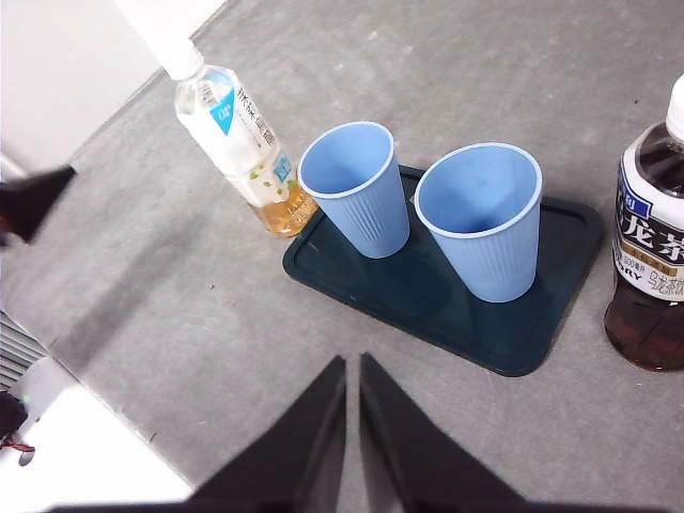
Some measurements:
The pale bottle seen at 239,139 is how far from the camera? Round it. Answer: about 16 in
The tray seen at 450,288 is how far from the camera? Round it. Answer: about 16 in
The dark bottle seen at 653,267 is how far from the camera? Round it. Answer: about 9 in
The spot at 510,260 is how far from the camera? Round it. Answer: about 13 in
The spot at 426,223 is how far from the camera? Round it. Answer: about 13 in
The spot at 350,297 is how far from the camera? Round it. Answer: about 17 in
